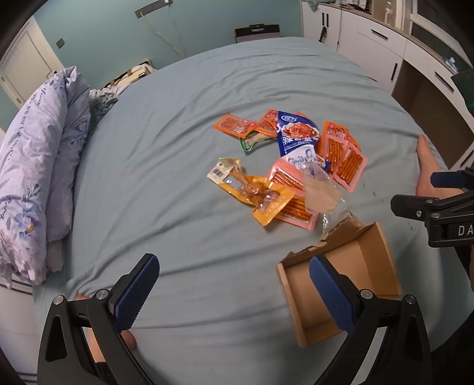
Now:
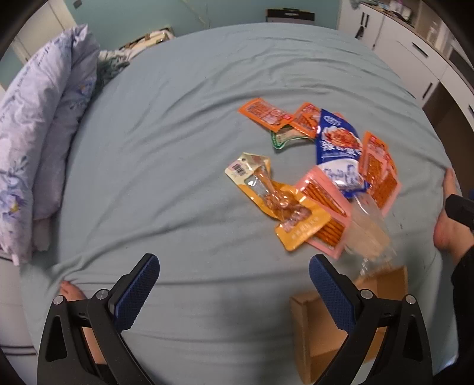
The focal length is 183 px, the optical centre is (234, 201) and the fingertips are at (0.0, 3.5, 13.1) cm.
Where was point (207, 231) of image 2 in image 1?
[198, 224]
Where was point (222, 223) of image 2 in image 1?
[209, 216]
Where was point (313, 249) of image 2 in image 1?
[289, 225]
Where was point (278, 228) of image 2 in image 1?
[255, 212]
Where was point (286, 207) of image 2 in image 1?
[257, 193]
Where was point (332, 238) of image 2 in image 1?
[303, 213]
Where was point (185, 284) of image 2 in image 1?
[184, 271]
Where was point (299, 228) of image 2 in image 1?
[270, 207]
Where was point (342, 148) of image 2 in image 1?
[300, 138]
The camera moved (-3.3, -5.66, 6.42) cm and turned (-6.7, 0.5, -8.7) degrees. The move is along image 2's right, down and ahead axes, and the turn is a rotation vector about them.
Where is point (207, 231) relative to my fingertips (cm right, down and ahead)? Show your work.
Same point in image 1: (198, 224)
Lens distortion: small
Without the rotation = (198, 224) rotated by (6.7, -0.5, 8.7) degrees = (195, 197)
Disparity in y = 197 - 231 = -34 px
Pixels from centre = 197 - 201 = -4 px
Depth = (focal length · move down - pixels from centre · move ahead) / disparity = (183 · (-5.66) - (-4) · 6.42) / (-34) = (-1035.78 - (-25.68)) / (-34) = -1010.1 / (-34) = 29.7 cm
Right of the camera ≈ -4.5 cm
Down from the camera ≈ 5.0 cm
Offset = (right, down, depth) - fingertips = (-4.5, 5.0, 29.7) - (0.0, 3.5, 13.1) = (-4.5, 1.5, 16.6) cm
Would closing now pinch that exact spot? no
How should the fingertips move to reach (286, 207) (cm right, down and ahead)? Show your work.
Same point in image 1: (257, 193)
Lens distortion: small
Without the rotation = (257, 193) rotated by (6.7, -0.5, 8.7) degrees = (258, 175)
Disparity in y = 175 - 207 = -32 px
Pixels from centre = 175 - 201 = -26 px
Depth = (focal length · move down - pixels from centre · move ahead) / disparity = (183 · (-5.66) - (-26) · 6.42) / (-32) = (-1035.78 - (-166.92)) / (-32) = -868.86 / (-32) = 27.2 cm
Right of the camera = (x - centre x) · depth / focal length = (286 - 234) · 27.2 / 183 = 7.7 cm
Down from the camera = (y - centre y) · depth / focal length = (207 - 201) · 27.2 / 183 = 0.9 cm
Offset = (right, down, depth) - fingertips = (7.7, 0.9, 27.2) - (0.0, 3.5, 13.1) = (7.7, -2.6, 14.1) cm
Would closing now pinch that exact spot? no
